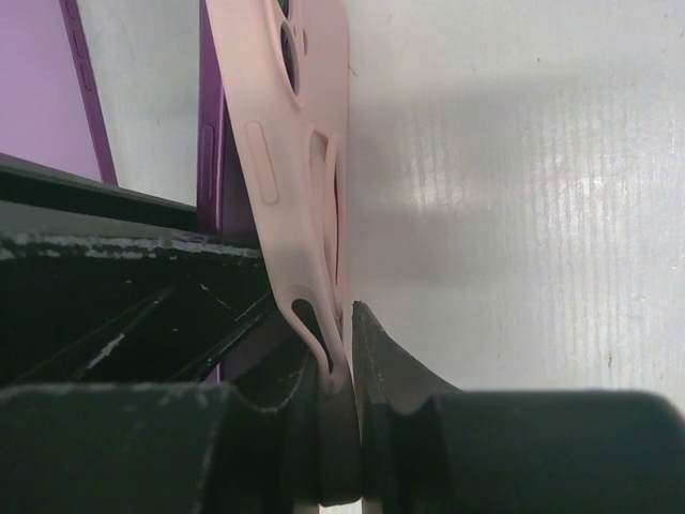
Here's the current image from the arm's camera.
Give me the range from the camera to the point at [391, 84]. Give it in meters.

0.149 m

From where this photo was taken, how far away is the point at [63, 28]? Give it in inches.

7.3 in

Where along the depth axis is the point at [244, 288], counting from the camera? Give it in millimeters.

110 mm

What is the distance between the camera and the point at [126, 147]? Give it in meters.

0.191 m

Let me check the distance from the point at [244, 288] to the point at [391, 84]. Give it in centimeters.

9.2 cm

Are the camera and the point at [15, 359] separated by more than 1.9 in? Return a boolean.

True

